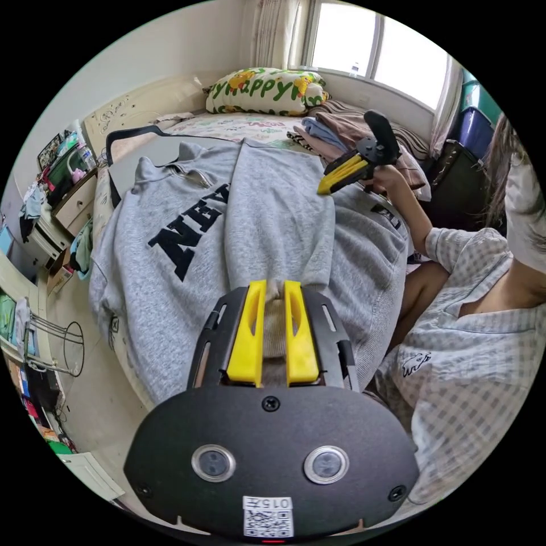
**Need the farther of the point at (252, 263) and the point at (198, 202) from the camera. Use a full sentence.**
Seen from the camera, of the point at (252, 263) and the point at (198, 202) the further one is the point at (198, 202).

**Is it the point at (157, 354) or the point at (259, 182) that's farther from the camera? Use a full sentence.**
Of the point at (157, 354) and the point at (259, 182), the more remote from the camera is the point at (259, 182).

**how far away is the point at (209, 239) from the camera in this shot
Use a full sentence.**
The z-distance from the camera to the point at (209, 239) is 9.2 in.

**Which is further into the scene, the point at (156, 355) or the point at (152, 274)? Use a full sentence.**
Between the point at (156, 355) and the point at (152, 274), the one lying at greater depth is the point at (152, 274).

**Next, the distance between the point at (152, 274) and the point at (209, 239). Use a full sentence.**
The point at (209, 239) lies at a distance from the point at (152, 274) of about 4.2 in.

